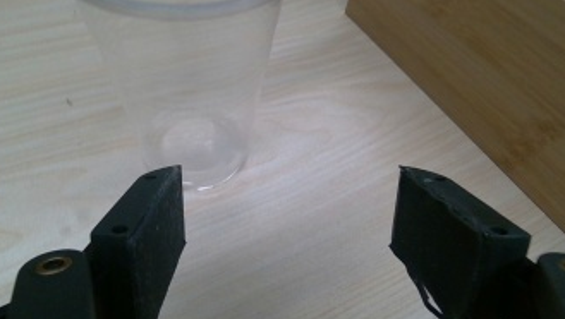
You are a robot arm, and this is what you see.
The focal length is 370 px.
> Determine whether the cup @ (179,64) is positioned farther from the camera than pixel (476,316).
yes
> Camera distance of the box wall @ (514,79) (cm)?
I'd say 17.4 centimetres.
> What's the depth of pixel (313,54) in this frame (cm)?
The camera is 23.1 centimetres from pixel (313,54).
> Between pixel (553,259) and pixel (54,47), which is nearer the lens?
Looks like pixel (553,259).
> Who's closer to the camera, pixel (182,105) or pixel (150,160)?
It looks like pixel (182,105) is nearer.
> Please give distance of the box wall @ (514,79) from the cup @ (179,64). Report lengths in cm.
Roughly 15.1 centimetres.
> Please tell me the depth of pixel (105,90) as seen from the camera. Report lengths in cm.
The camera is 19.3 centimetres from pixel (105,90).
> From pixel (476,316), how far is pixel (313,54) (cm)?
18.5 centimetres or so.
